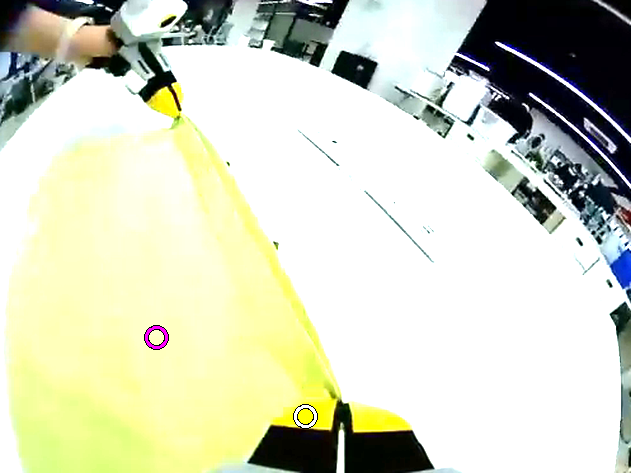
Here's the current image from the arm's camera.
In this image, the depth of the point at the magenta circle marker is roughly 12.3 cm.
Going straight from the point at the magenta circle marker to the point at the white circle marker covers 9.4 cm.
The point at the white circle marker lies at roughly 8.6 cm from the camera.
